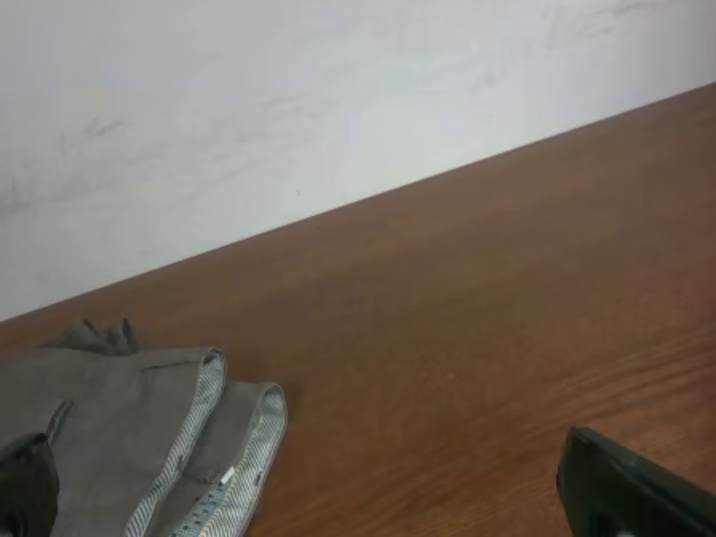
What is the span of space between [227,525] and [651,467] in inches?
9.84

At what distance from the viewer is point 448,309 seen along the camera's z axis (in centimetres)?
42.9

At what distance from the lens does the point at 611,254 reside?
0.453 m

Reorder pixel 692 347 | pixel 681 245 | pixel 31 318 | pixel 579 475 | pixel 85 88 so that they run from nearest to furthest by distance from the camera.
pixel 579 475 → pixel 692 347 → pixel 681 245 → pixel 85 88 → pixel 31 318

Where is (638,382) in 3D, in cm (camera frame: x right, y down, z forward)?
(16.9, 7.0, 32.8)

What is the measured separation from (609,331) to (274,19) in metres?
0.432

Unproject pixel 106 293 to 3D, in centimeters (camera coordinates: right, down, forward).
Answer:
(-28.8, 2.8, 56.8)

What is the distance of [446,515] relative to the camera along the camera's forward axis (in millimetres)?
272

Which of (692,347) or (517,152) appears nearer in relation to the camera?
(692,347)

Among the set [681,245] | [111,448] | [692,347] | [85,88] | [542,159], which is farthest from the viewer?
[542,159]

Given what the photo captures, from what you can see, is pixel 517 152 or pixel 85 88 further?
pixel 517 152

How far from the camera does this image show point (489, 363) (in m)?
0.364

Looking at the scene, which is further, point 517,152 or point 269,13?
point 517,152

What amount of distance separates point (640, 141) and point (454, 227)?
27.8cm

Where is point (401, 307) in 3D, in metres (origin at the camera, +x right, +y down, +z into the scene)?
(0.036, 0.033, 0.443)

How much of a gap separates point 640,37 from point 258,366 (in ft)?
2.132

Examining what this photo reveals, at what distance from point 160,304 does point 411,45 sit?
40.1cm

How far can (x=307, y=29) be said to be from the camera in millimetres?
553

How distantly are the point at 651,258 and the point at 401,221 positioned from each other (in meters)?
0.241

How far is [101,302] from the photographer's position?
0.551m

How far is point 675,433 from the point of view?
0.962ft

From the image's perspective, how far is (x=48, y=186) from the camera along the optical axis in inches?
20.59

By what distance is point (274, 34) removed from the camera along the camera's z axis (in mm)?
543
